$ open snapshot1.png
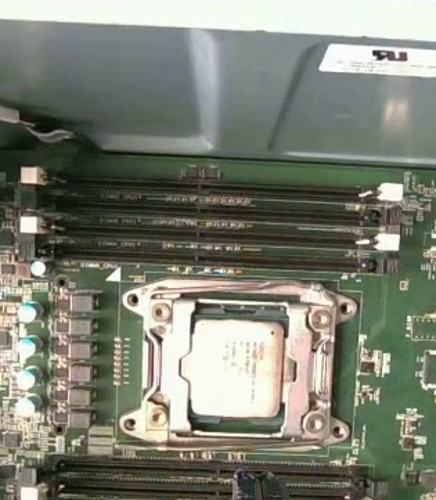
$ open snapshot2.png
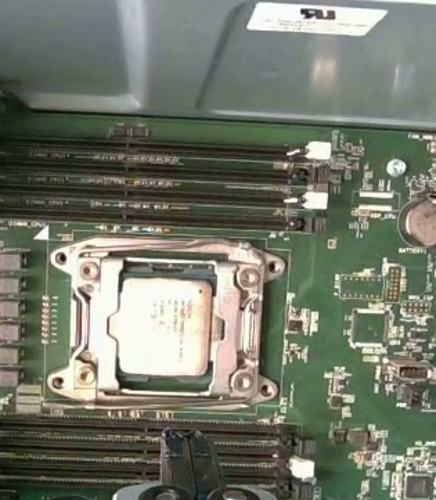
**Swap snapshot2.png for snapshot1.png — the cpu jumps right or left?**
right

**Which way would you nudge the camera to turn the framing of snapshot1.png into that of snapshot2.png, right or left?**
right

